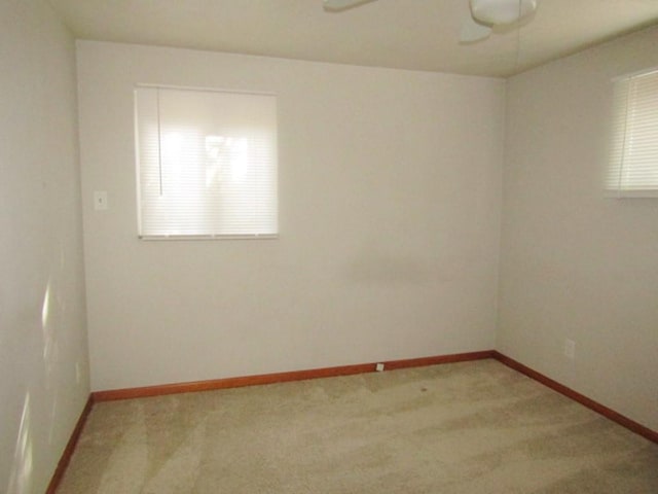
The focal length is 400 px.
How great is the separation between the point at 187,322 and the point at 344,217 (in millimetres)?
1413

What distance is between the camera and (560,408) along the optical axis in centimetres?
276

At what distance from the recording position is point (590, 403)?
9.03ft

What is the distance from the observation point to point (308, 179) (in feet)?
10.0

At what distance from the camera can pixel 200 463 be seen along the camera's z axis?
2150 millimetres

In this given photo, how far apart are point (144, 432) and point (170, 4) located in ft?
7.94

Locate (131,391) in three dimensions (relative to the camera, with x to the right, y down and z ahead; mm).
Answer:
(-1398, 1020, 2840)

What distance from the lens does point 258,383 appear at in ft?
10.1

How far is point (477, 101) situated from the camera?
340cm

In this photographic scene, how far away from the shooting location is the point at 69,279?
2.33 m

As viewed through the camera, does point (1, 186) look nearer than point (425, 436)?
Yes

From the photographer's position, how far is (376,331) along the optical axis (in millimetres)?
3346

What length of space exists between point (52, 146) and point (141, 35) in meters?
0.93

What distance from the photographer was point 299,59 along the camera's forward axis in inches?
116

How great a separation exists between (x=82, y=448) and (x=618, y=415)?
325 centimetres

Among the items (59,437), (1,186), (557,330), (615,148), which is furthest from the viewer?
(557,330)

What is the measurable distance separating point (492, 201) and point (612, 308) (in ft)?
4.22

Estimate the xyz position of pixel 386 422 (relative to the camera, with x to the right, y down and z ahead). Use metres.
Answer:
(0.36, 1.12, 2.57)

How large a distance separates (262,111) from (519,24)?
171cm

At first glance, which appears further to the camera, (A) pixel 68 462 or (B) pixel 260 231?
(B) pixel 260 231

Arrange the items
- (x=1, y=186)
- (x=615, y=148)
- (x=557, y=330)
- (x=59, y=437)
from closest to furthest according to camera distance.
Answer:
(x=1, y=186) → (x=59, y=437) → (x=615, y=148) → (x=557, y=330)

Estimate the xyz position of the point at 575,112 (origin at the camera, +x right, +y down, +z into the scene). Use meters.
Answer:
(1.73, -0.94, 2.83)

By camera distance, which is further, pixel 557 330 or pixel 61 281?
pixel 557 330
